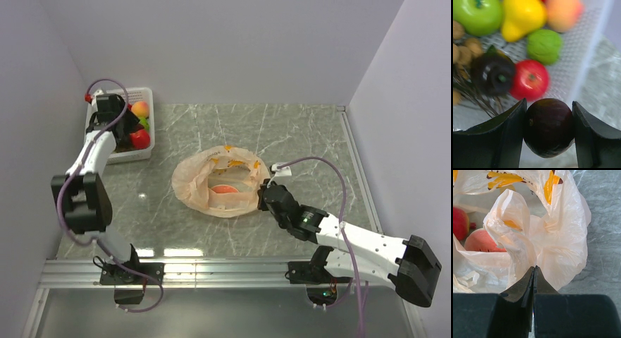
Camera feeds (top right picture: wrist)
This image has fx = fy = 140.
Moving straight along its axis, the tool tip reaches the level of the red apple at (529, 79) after 7 cm.
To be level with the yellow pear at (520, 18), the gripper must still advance 15 cm.
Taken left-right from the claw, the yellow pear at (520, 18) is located 6 cm to the left.
